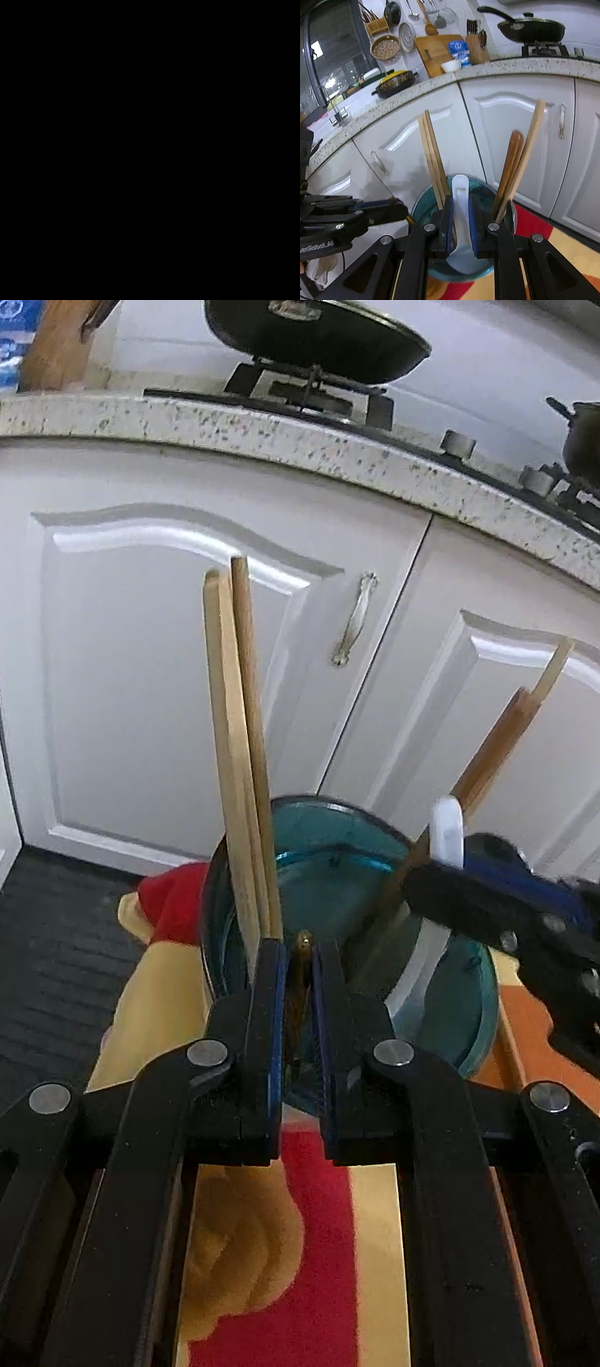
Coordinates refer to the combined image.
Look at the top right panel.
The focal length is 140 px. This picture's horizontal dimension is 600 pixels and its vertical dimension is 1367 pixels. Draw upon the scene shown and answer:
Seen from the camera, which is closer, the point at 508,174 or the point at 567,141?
the point at 508,174

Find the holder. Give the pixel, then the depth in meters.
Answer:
(419, 207), 0.167 meters

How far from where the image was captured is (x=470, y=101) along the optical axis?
0.58 metres

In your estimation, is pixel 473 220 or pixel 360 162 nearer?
pixel 473 220

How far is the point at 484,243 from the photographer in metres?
0.06

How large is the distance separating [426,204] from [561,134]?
406mm

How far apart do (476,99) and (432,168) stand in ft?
1.50

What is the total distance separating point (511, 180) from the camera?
0.369 feet

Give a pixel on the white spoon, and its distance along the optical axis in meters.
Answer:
[460,207], 0.111 meters

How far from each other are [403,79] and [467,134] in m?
0.47

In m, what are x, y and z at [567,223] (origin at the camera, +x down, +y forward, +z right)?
(0.335, 0.432, 0.557)

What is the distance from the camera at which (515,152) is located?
0.326 ft

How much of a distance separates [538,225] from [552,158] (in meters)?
0.30

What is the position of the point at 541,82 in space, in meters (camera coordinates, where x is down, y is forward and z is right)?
(-0.191, 0.298, 0.243)

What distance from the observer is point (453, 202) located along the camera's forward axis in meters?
0.11

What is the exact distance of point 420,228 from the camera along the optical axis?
0.07 meters

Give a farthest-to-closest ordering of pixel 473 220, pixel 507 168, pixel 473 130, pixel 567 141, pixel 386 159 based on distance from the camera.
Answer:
1. pixel 473 130
2. pixel 386 159
3. pixel 567 141
4. pixel 507 168
5. pixel 473 220

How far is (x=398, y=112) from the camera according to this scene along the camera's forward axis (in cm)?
45.3

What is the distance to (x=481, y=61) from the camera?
74.3 cm
